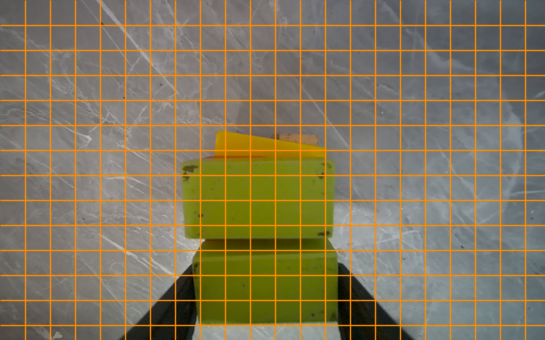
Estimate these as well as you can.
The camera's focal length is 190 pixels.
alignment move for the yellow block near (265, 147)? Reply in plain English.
Depth aside, aligning with the yellow block near (265, 147) needs a move of 0.0 in right and 1.9 in up.
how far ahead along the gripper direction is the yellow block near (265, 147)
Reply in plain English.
Counting only the direction the gripper points, the yellow block near (265, 147) is ahead of the jaw tips by 1.4 in.
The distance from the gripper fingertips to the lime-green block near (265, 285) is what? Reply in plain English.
The gap from the gripper tips to the lime-green block near (265, 285) is around 0.6 in.
